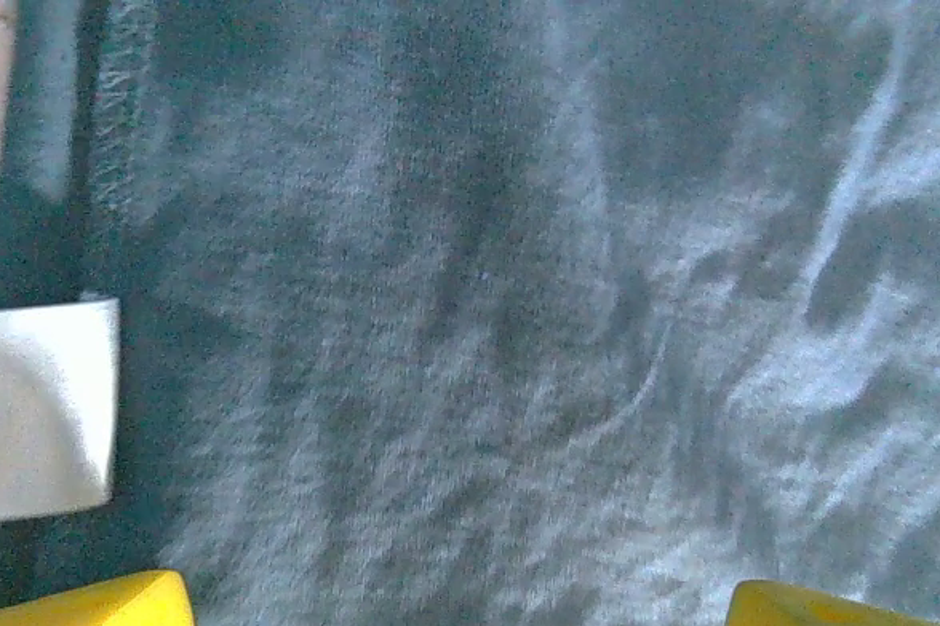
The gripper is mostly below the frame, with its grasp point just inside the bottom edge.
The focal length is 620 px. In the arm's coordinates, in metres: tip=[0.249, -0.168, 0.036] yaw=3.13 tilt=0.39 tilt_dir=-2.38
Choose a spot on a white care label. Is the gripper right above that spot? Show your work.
White care label: at (24, 408)
Spot straight below the gripper: (420, 542)
Error right in the picture ≈ -0.061 m
Error up in the picture ≈ 0.030 m
Picture right, in the arm's axes = (cos(yaw), sin(yaw)) = (cos(3.13), sin(3.13)) = (-1.000, 0.012)
Picture up, in the arm's axes = (-sin(yaw), cos(yaw)) = (-0.012, -1.000)
Move = error right × picture right + error up × picture up = -0.061 × (-1.000, 0.012) + 0.030 × (-0.012, -1.000) = (0.061, -0.031) m
New position = tip + move = (0.249, -0.168) + (0.061, -0.031) = (0.310, -0.199) m
Distance to move = √(0.061² + (-0.031)²) = 0.068 m
Lined up (within 0.02 m)? 0.068 ≥ 0.02, so no
